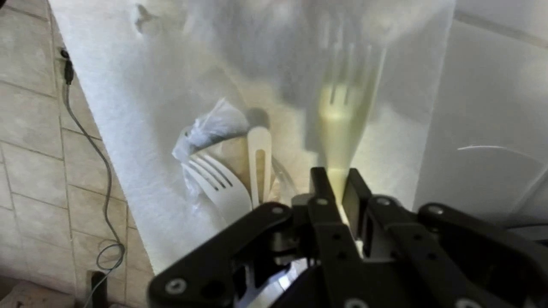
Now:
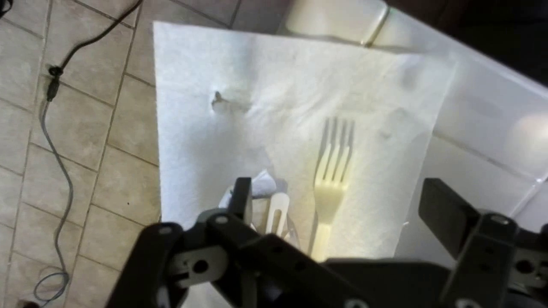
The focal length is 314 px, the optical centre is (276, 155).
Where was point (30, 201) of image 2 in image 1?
[75, 182]
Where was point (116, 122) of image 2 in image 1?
hidden
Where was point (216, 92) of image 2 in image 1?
[139, 6]
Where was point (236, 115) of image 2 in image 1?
[171, 34]
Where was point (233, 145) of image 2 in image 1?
[180, 77]
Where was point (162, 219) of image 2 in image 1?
[122, 182]
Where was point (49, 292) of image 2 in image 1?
[110, 262]
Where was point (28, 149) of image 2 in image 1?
[62, 134]
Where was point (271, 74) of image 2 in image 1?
out of view
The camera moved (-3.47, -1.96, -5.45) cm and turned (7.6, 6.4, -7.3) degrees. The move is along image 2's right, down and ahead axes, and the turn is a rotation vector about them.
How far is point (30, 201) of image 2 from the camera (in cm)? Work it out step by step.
In image 1: (75, 182)
Lens distortion: small
With the camera's turn undone = (75, 182) rotated by (-7.6, -6.4, 7.3) degrees = (13, 198)
Shift in x = 13 - 30 = -17 px
Pixels from centre = 13 - 276 = -263 px
Depth = (focal length * move right - pixels from centre * move ahead) / shift = (314 * (-3.47) - (-263) * (-5.45)) / (-17) = (-1089.58 - 1433.35) / (-17) = -2522.93 / (-17) = 148.4 cm
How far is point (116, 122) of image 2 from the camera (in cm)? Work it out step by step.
In image 1: hidden, so can't triangulate
Estimated depth ≈ 126.8 cm
